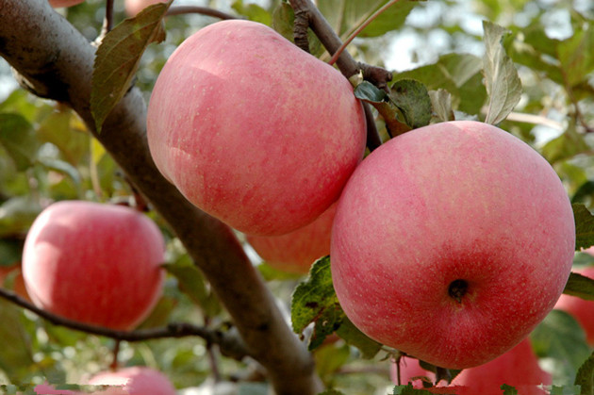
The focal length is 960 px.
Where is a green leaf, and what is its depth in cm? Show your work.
Position in the image: (499, 75)
Edges: (493, 24), (503, 119)
Size in pixels = sqrt((503 - 493)**2 + (119 - 24)**2) = 96 px
Actual size ~ 3.7 cm
Distance from the camera = focal length * actual size / size in pixels = 960 * 3.7 / 96 = 37.0 cm
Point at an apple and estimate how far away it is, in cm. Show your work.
Position in the image: (452, 243)
Edges: (357, 326), (544, 160)
Size in pixels = sqrt((544 - 357)**2 + (326 - 160)**2) = 250 px
Actual size ~ 8.2 cm
Distance from the camera = focal length * actual size / size in pixels = 960 * 8.2 / 250 = 31.5 cm
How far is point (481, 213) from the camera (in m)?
0.305
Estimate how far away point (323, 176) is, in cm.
33.3
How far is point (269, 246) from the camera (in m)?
0.503
